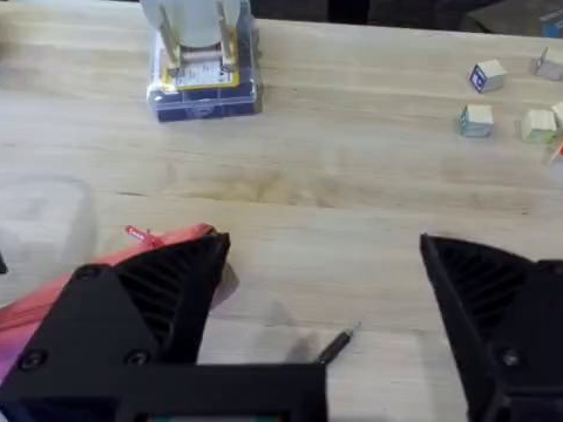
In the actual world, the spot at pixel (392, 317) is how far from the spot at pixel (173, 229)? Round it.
26 cm.

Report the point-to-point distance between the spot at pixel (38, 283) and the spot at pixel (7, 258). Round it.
5 cm.

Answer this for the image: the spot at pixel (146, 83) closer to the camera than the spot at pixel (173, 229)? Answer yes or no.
No.

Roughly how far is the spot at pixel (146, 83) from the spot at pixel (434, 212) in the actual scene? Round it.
42 cm.

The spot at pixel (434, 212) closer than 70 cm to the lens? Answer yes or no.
Yes.

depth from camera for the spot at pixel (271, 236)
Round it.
48 cm.

